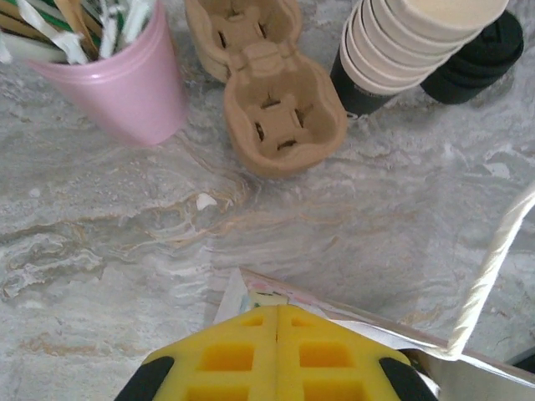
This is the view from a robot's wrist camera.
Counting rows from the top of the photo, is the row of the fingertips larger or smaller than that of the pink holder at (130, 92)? larger
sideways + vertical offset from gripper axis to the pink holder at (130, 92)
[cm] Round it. 12 to the left; 4 up
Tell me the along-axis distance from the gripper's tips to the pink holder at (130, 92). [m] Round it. 0.20
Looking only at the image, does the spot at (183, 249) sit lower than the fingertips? no
